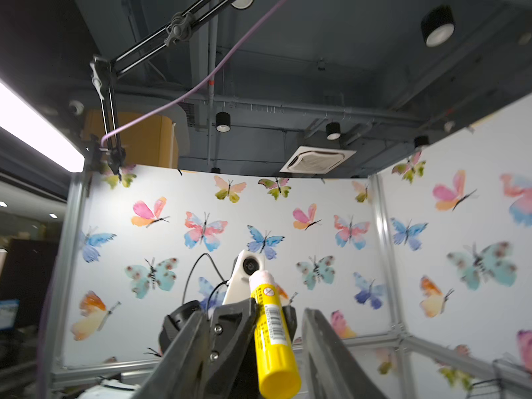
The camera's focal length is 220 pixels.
What is the projected distance from the fingertips to the barcode label along the approach direction? (Unit: m)
0.050

Along the gripper's pointing direction, would the yellow cylindrical glue stick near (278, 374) lie beyond a 0.02 meters advance?
No

To line the hand up with the yellow cylindrical glue stick, how far left or right, and how far up or down? (Unit: m)
right 0.015 / down 0.050

distance left right from fingers to the barcode label? (Unit: m)
right 0.015

